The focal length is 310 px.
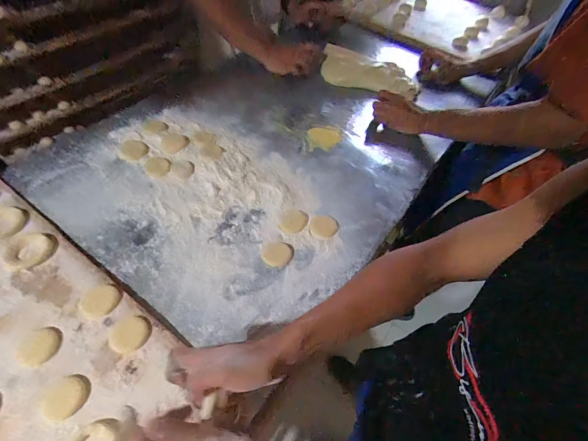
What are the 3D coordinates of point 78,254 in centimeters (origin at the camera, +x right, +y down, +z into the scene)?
(-34.0, 5.3, 49.0)

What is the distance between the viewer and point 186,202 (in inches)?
22.64

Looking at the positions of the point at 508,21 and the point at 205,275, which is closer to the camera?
the point at 205,275

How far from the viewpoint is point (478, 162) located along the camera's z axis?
677 millimetres

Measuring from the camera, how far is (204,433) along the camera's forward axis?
0.940 feet

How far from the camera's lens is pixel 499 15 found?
109.5 centimetres

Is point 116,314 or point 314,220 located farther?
point 314,220

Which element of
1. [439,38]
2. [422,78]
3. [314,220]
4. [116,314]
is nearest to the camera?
[116,314]

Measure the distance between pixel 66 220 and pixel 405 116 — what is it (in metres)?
0.699

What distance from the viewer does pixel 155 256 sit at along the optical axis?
50.9cm

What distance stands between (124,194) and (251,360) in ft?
1.401

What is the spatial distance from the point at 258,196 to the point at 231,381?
35.8 cm

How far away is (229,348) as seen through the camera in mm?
310

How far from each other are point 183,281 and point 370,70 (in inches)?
28.92

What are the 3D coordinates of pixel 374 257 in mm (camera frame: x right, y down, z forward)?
(138, 64, 531)

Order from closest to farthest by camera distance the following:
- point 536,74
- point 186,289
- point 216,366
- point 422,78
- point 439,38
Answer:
point 216,366
point 186,289
point 536,74
point 422,78
point 439,38

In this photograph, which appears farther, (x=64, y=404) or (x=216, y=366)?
(x=64, y=404)

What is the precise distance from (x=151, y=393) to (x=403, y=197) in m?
0.523

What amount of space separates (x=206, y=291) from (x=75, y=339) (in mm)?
178

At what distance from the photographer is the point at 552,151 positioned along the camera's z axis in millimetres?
611

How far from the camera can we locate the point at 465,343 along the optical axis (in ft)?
0.891

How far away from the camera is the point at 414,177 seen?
2.094ft

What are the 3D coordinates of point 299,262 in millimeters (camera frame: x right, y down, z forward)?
(9, 69, 513)
